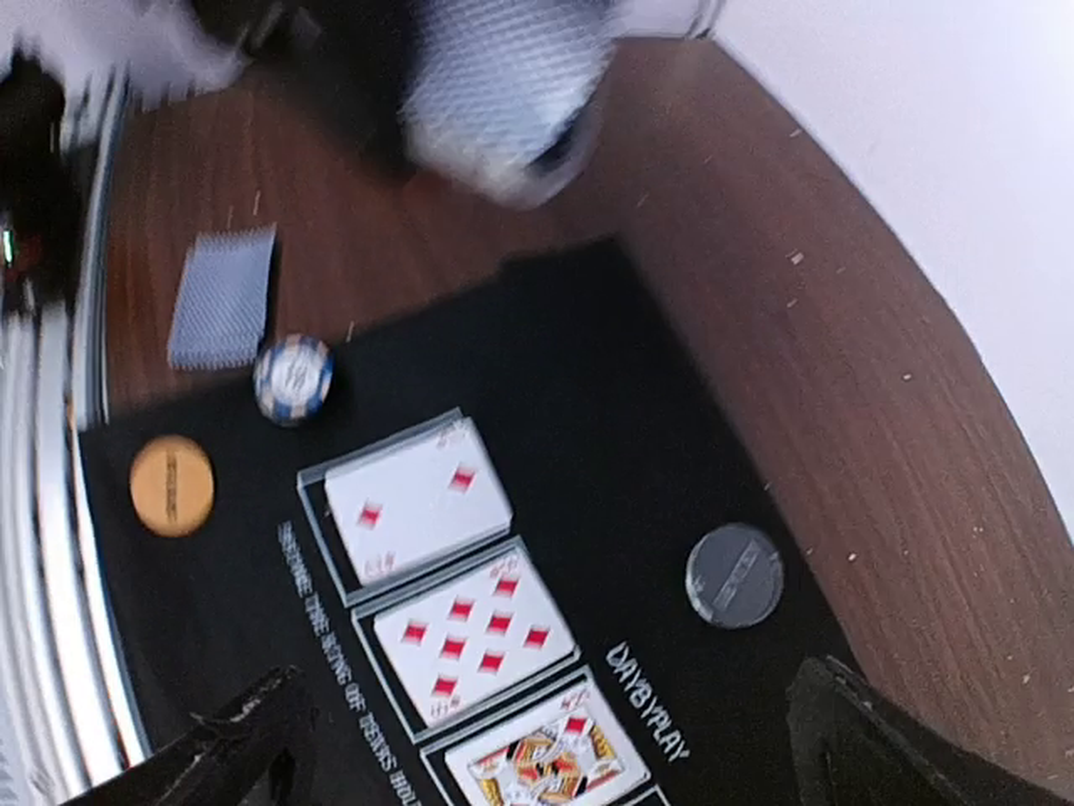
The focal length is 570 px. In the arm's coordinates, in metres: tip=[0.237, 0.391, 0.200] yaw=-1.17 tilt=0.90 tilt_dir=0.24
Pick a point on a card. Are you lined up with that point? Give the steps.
Card: pixel (482, 630)
Spot straight below the gripper: (476, 684)
Error right in the image: about 0.003 m
Error up in the image: about 0.028 m
Image right, in the arm's axes = (cos(yaw), sin(yaw)) = (cos(-1.17), sin(-1.17)) = (0.390, -0.921)
Image up, in the arm's axes = (-sin(yaw), cos(yaw)) = (0.921, 0.390)
Move = error right * image right + error up * image up = 0.003 * (0.390, -0.921) + 0.028 * (0.921, 0.390) = (0.027, 0.008) m
Target = tip + move = (0.237, 0.391) + (0.027, 0.008) = (0.264, 0.399) m
Distance to move = sqrt(0.027^2 + 0.008^2) = 0.028 m
Lined up (within 0.02 m)? 0.028 >= 0.02, so no
